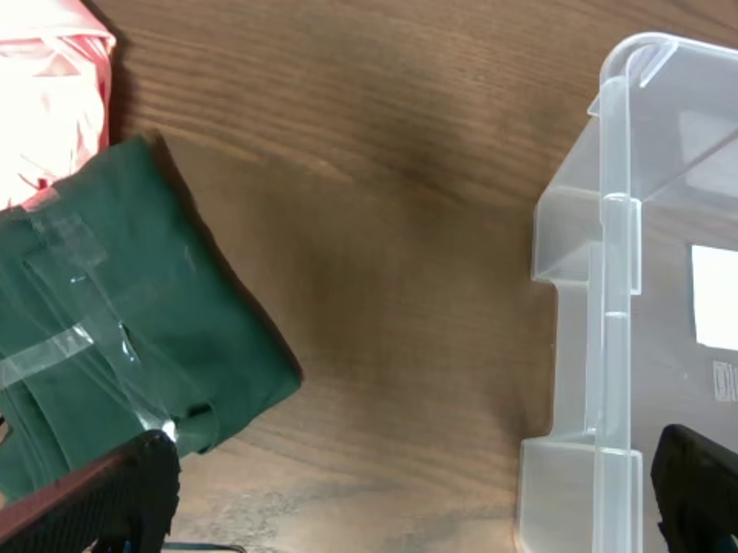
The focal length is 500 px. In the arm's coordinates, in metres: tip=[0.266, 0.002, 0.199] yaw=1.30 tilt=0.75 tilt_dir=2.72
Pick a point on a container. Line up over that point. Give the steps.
Container: pixel (728, 168)
Where the gripper would land: (349, 433)
Gap right in the image: about 0.226 m
Gap up in the image: about 0.161 m
Image right, in the arm's axes = (cos(yaw), sin(yaw)) = (cos(1.30), sin(1.30)) = (0.267, 0.964)
Image up, in the arm's axes = (-sin(yaw), cos(yaw)) = (-0.964, 0.267)
Move = gap right * image right + gap up * image up = 0.226 * (0.267, 0.964) + 0.161 * (-0.964, 0.267) = (-0.095, 0.261) m
Target = tip + move = (0.266, 0.002) + (-0.095, 0.261) = (0.171, 0.263) m
Length of the move = sqrt((-0.095)^2 + 0.261^2) = 0.278 m
Lined up already (within 0.02 m)? 0.278 >= 0.02, so no
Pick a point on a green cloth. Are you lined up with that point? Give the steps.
Green cloth: pixel (96, 261)
Where the gripper would land: (349, 433)
Gap right in the image: about -0.135 m
Gap up in the image: about 0.082 m
Image right, in the arm's axes = (cos(yaw), sin(yaw)) = (cos(1.30), sin(1.30)) = (0.267, 0.964)
Image up, in the arm's axes = (-sin(yaw), cos(yaw)) = (-0.964, 0.267)
Move = gap right * image right + gap up * image up = -0.135 * (0.267, 0.964) + 0.082 * (-0.964, 0.267) = (-0.115, -0.108) m
Target = tip + move = (0.266, 0.002) + (-0.115, -0.108) = (0.151, -0.106) m
Length of the move = sqrt((-0.115)^2 + (-0.108)^2) = 0.158 m
Lined up (within 0.02 m)? 0.158 >= 0.02, so no
